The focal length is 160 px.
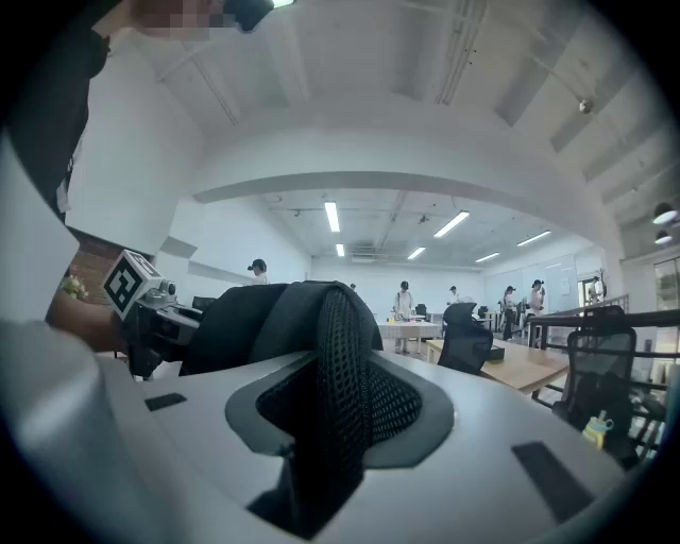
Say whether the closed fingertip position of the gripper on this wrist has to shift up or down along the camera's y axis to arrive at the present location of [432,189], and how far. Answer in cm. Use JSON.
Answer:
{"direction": "up", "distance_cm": 78.5}

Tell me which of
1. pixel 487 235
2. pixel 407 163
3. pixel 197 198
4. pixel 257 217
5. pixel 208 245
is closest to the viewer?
pixel 407 163

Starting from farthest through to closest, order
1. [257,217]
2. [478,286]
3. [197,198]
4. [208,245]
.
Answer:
1. [478,286]
2. [257,217]
3. [208,245]
4. [197,198]

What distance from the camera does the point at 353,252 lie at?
6.013m

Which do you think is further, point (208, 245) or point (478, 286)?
point (478, 286)

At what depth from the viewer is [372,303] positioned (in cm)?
583.8

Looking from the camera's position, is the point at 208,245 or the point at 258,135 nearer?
the point at 258,135

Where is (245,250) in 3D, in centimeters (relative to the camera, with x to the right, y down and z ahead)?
(-170.7, -37.7, 263.5)

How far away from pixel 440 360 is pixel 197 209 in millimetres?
2846

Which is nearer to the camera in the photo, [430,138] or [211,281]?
[430,138]

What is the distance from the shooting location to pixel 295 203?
11.925 feet

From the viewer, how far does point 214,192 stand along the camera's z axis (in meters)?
1.321

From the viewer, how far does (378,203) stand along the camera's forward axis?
3616 mm

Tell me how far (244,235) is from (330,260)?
155.36 inches

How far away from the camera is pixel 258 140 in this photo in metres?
1.314

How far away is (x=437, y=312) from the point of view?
18.736 ft

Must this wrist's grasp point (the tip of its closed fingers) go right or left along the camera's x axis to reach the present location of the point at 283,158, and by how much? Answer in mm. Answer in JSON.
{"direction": "left", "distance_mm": 513}

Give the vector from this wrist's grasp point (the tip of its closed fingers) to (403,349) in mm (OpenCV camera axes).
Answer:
(1474, 1793, 3363)

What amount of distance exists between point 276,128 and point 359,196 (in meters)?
2.327

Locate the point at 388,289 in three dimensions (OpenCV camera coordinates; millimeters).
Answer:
(1767, 689, 5896)

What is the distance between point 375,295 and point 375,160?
5.161 m

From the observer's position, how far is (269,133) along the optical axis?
1321 mm

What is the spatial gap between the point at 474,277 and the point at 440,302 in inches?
79.92

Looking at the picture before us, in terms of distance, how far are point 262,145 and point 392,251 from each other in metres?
5.439

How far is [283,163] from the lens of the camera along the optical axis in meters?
1.218

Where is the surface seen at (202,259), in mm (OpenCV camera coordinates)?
(-1796, -148, 1707)

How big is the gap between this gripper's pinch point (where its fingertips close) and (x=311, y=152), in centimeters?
157.7
